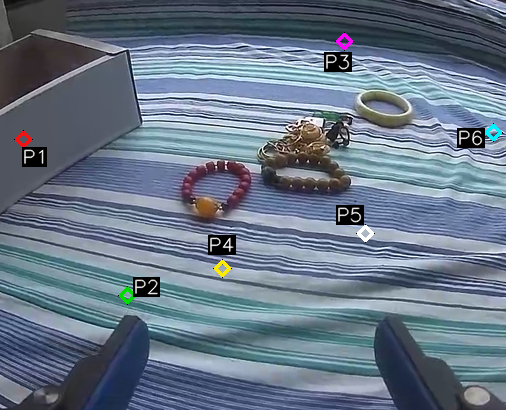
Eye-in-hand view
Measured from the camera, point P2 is 25.0 centimetres away.
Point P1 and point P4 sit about 23.4 centimetres from each other.
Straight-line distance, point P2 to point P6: 43.9 centimetres.
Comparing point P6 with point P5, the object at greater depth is point P6.
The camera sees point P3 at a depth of 62.3 centimetres.
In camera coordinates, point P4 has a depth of 26.7 centimetres.
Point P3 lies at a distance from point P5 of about 47.4 centimetres.
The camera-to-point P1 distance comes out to 30.8 centimetres.
